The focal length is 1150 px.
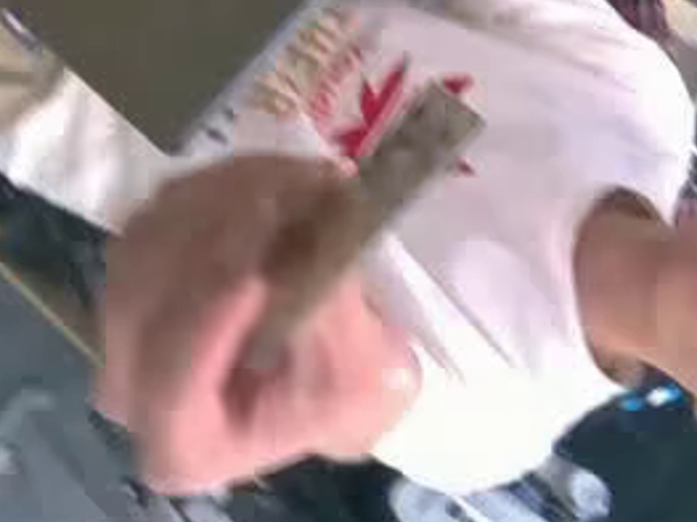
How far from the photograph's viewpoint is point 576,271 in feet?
2.903

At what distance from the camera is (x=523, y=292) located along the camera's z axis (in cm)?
88.3

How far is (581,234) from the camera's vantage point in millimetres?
893

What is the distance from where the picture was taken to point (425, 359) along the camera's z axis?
881 millimetres

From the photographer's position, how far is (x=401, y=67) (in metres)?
0.931
